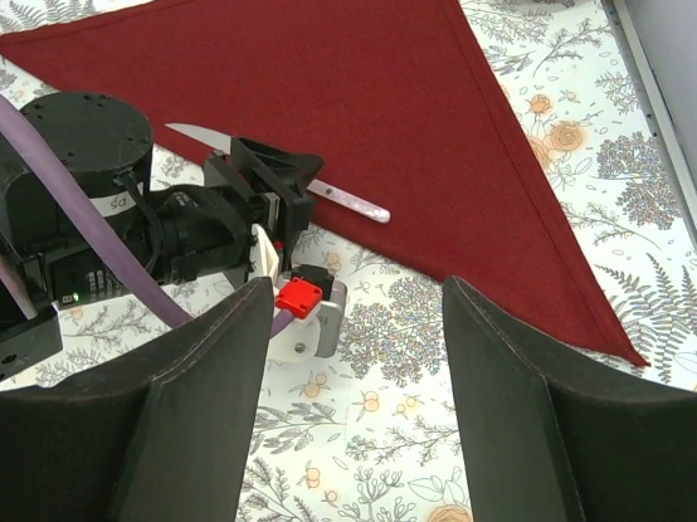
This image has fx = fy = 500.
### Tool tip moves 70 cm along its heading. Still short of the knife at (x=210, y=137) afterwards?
no

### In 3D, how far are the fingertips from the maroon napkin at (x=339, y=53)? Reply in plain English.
Roughly 38.5 cm.

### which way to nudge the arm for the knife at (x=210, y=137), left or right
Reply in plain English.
The knife at (x=210, y=137)? left.

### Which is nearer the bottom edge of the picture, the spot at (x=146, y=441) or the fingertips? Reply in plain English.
The spot at (x=146, y=441) is nearer the bottom of the picture than the fingertips.

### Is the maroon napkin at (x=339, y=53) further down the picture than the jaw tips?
No.

